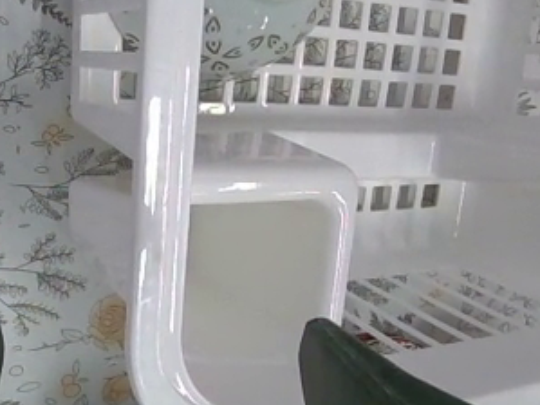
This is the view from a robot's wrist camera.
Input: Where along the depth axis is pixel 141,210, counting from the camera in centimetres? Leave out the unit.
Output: 18.7
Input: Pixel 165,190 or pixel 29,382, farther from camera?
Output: pixel 29,382
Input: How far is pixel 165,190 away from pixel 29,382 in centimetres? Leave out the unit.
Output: 19.0
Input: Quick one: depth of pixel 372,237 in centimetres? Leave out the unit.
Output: 43.6
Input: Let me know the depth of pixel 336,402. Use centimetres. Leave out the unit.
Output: 12.0
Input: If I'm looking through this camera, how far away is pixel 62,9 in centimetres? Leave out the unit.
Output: 30.5
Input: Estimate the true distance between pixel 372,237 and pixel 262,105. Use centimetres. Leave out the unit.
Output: 12.1
